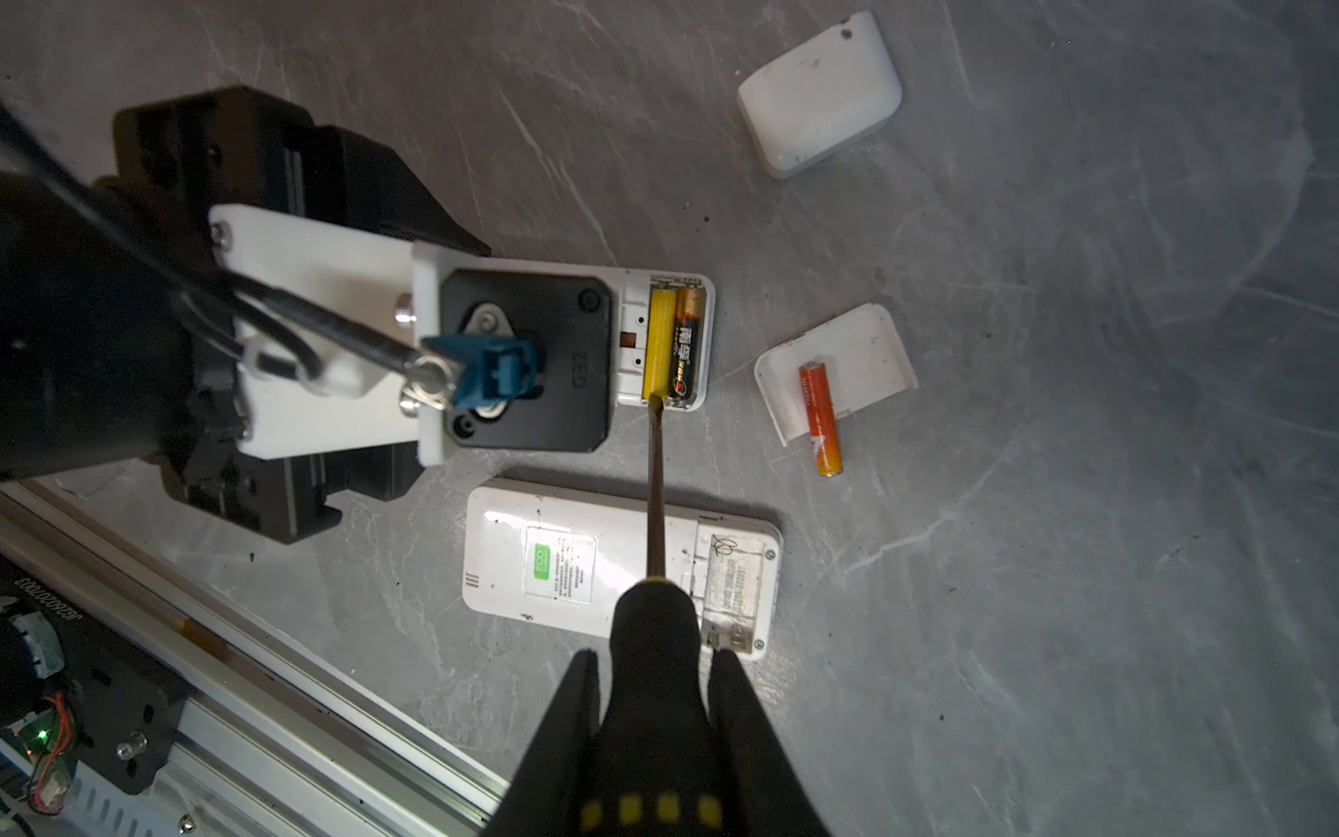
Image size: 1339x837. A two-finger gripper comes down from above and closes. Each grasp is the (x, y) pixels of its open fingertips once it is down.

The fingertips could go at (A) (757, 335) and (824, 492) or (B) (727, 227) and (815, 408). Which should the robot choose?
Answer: A

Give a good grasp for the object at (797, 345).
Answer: [[750, 430], [922, 339]]

